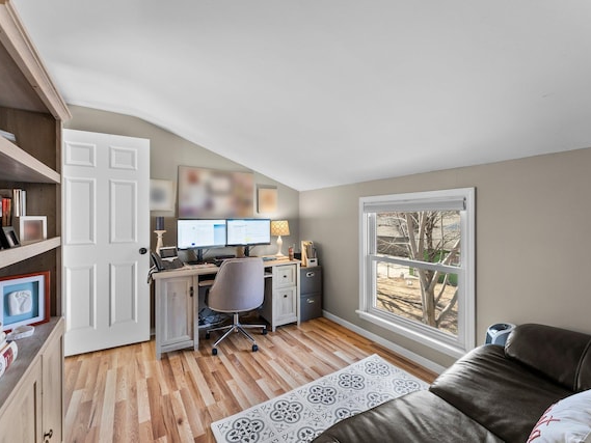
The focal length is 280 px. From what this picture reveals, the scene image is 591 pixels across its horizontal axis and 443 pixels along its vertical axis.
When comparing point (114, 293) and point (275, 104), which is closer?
point (275, 104)

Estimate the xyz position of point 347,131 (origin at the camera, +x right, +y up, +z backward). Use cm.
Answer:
(40, 69, -212)

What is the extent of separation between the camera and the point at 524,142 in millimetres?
1648

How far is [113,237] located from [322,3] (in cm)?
276

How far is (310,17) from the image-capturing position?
1238 mm

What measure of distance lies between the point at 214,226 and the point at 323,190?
1415 mm

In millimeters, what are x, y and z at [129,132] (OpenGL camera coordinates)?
(-1776, 958, -3059)

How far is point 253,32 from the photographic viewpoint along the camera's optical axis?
1.40 meters

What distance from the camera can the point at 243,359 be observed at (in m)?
2.57

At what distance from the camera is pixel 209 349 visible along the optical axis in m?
2.79

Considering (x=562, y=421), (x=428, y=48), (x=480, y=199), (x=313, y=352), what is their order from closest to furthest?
(x=562, y=421) → (x=428, y=48) → (x=480, y=199) → (x=313, y=352)

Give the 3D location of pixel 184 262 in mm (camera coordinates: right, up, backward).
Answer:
(-1234, -465, -3159)

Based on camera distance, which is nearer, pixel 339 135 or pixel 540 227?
pixel 540 227

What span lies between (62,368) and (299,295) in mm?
2261

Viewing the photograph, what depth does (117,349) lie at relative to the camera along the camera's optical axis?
2829 millimetres

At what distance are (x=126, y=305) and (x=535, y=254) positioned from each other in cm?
352

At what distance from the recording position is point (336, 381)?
2.19 m

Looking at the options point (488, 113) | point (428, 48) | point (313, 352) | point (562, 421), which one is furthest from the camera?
point (313, 352)

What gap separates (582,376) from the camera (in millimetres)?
1294

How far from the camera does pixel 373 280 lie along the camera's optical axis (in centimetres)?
302

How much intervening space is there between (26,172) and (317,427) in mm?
2014

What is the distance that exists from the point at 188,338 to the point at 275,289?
1.00 metres

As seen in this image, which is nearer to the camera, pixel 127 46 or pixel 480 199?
pixel 127 46
